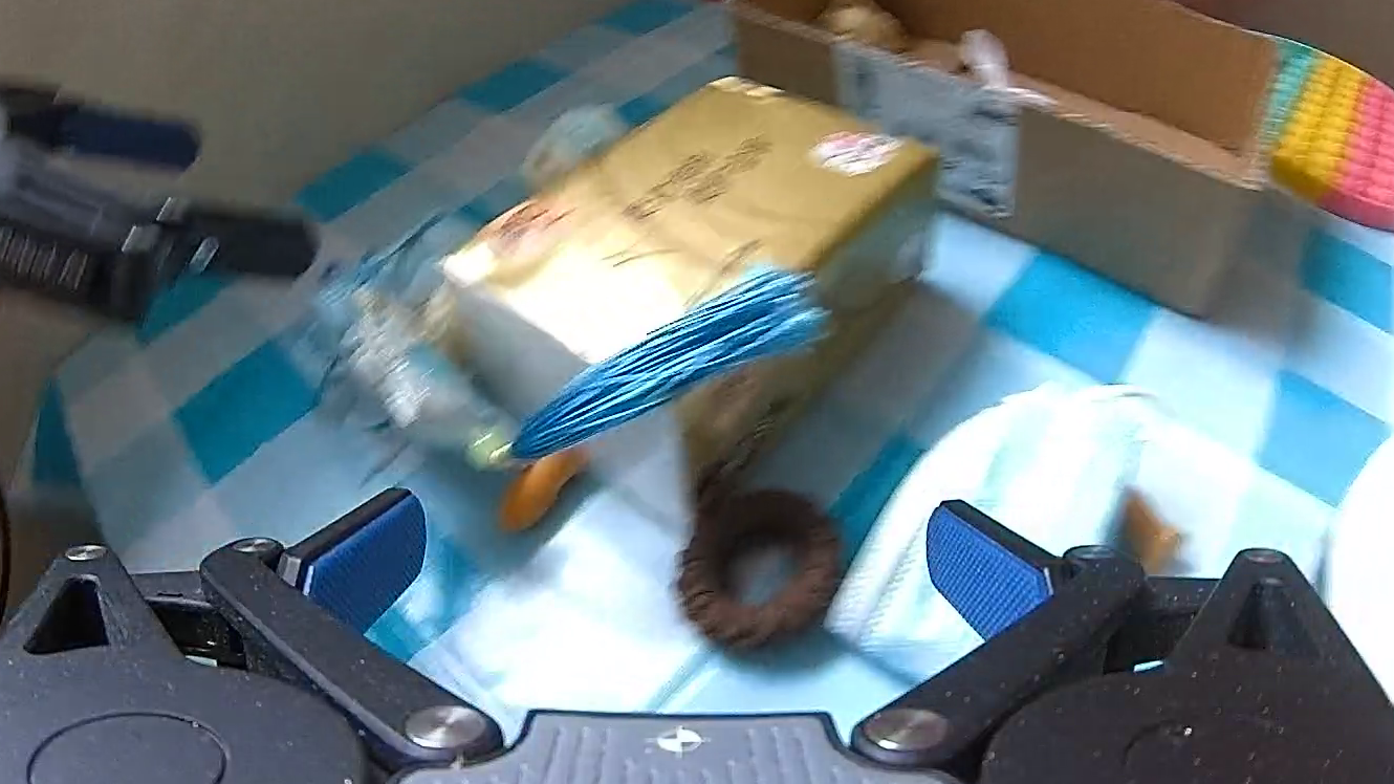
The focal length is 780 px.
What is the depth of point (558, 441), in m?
0.184
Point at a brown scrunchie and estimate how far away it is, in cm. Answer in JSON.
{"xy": [748, 521], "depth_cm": 20.8}
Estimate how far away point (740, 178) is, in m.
0.234
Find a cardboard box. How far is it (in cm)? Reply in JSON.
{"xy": [1138, 180], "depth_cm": 23.6}
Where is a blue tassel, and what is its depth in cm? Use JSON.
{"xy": [766, 313], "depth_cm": 18.5}
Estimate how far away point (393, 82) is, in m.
0.413
